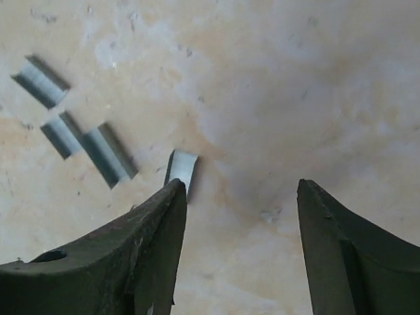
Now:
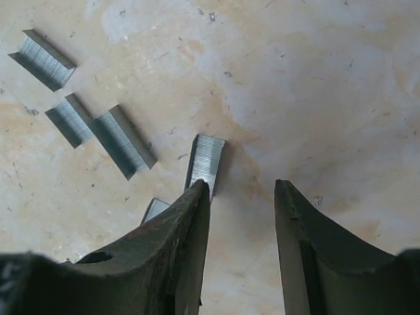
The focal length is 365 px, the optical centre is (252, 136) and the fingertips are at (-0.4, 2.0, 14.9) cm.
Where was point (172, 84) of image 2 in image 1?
[154, 106]
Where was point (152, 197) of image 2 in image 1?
[132, 204]
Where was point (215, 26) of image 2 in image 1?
[191, 59]
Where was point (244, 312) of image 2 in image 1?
[212, 312]
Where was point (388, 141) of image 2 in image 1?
[336, 160]
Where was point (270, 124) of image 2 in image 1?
[237, 143]
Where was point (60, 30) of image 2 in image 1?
[57, 57]
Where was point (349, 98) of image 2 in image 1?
[303, 122]
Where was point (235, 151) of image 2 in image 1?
[206, 166]
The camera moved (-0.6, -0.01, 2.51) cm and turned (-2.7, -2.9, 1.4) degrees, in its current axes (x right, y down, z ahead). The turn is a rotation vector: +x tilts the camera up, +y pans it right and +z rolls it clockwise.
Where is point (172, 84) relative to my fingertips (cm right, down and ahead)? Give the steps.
In image 1: (154, 106)
Lens distortion: small
Corrected for the turn = (154, 106) rotated by (2.7, 2.9, -1.4) degrees = (172, 91)
Shift in y = 91 - 84 = 7 px, too small to triangulate
Depth by eye ≈ 14.6 cm
Right of the camera = (x - centre x) * depth / focal length = (172 - 252) * 14.6 / 365 = -3.2 cm
Down from the camera = (y - centre y) * depth / focal length = (84 - 136) * 14.6 / 365 = -2.1 cm
Offset = (right, down, depth) - fingertips = (-3.2, -2.1, 14.6) - (-0.4, 2.0, 14.9) = (-2.8, -4.1, -0.3) cm
Is that point where the fingertips would close? no
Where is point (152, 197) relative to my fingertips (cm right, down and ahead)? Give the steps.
In image 1: (132, 204)
Lens distortion: small
Corrected for the turn = (132, 204) rotated by (2.7, 2.9, -1.4) degrees = (154, 188)
Shift in y = 188 - 197 = -9 px, too small to triangulate
Depth by eye ≈ 16.7 cm
Right of the camera = (x - centre x) * depth / focal length = (152 - 252) * 16.7 / 365 = -4.6 cm
Down from the camera = (y - centre y) * depth / focal length = (197 - 136) * 16.7 / 365 = 2.8 cm
Offset = (right, down, depth) - fingertips = (-4.6, 2.8, 16.7) - (-0.4, 2.0, 14.9) = (-4.2, 0.8, 1.8) cm
Is that point where the fingertips would close? no
